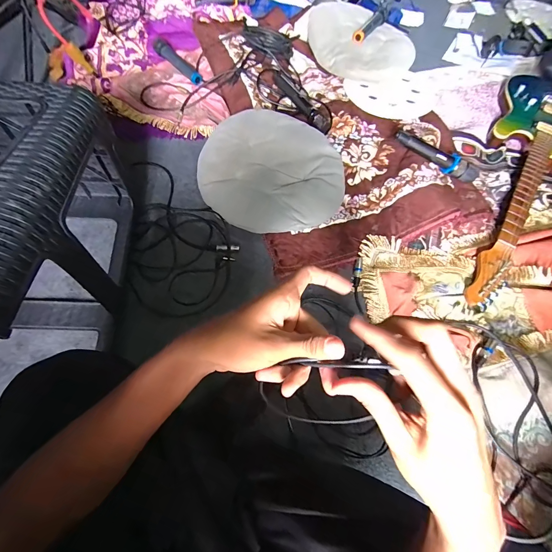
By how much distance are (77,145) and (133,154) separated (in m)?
0.376

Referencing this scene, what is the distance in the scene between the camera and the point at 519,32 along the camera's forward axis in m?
1.105

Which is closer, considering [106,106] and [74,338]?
[74,338]

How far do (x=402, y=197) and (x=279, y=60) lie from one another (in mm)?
651

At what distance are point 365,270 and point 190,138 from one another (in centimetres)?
62.9

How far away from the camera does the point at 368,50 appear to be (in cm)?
97.0

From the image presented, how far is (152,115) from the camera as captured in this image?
0.884 meters

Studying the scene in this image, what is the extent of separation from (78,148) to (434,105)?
101.6 centimetres

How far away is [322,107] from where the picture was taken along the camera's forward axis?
89.1cm

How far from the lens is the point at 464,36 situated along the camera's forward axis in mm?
1120

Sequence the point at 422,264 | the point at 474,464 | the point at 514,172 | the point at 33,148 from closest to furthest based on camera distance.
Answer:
the point at 474,464 < the point at 33,148 < the point at 422,264 < the point at 514,172

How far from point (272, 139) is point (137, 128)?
1.386 ft

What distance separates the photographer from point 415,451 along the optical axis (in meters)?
0.207

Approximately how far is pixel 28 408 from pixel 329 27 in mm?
1275

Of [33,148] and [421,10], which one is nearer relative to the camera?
[33,148]

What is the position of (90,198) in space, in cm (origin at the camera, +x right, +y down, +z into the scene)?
(-47.0, -19.5, 74.0)

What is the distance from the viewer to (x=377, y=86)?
3.098ft

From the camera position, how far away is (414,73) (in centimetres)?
100.1

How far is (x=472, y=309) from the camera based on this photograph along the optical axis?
638mm

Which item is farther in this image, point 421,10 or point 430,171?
point 421,10

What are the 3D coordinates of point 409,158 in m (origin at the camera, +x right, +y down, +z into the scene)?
(0.368, -0.324, 0.805)

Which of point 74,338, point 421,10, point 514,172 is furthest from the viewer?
point 421,10

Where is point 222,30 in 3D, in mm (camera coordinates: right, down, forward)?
(-191, -875, 1041)
